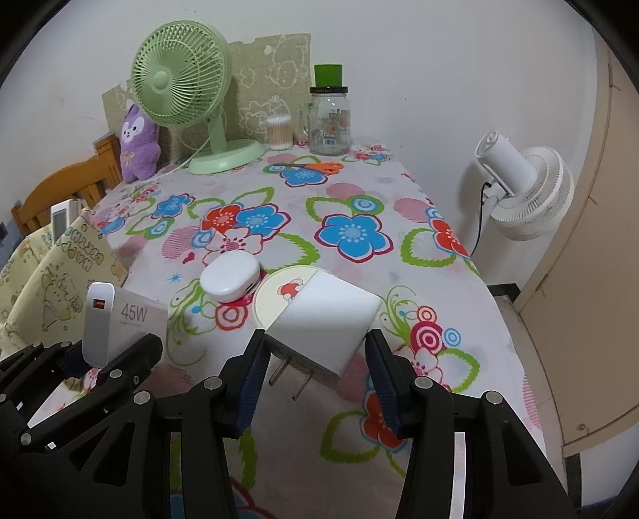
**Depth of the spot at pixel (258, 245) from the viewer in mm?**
250 millimetres

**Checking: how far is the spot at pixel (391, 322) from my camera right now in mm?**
180 millimetres

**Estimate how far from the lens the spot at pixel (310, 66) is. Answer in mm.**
411 millimetres

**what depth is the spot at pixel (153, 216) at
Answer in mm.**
316 millimetres

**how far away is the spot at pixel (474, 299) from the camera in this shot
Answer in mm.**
190 millimetres

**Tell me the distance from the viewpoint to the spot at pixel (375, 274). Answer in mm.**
216 millimetres

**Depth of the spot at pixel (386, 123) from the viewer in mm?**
514 millimetres

